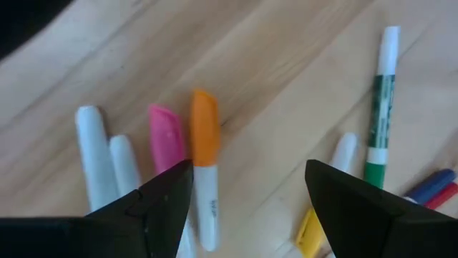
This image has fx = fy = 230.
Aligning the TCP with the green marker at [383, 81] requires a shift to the right.
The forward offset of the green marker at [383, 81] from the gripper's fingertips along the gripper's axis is 54 millimetres.
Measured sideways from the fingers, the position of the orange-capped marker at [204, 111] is 23 millimetres to the left.
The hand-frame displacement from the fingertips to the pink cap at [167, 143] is 40 millimetres to the left, 12 millimetres up and 4 millimetres forward.
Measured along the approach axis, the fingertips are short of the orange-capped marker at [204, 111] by 13 millimetres.
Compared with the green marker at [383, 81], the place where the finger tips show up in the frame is lower.
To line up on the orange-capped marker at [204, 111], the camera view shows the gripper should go up.
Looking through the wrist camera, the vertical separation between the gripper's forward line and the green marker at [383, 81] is 35 millimetres up.
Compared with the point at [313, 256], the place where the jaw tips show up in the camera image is higher.
